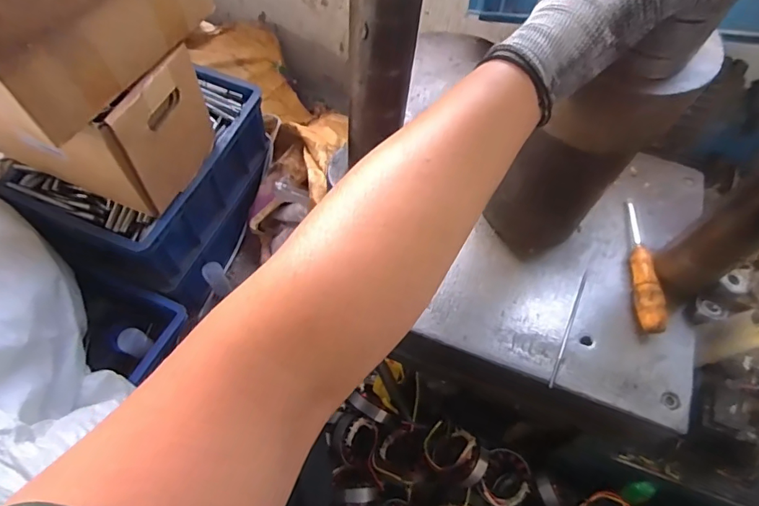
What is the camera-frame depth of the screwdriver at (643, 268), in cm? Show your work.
Edge pixels: (626, 202), (659, 333)
Real span across the line of sight ≈ 16.4 cm
Span in pixels = √((659 - 626)² + (333 - 202)²) = 135 px
Focal length ≈ 460 px
Distance from the camera = focal length · real span / span in pixels = 460 · 16.4 / 135 = 55.9 cm
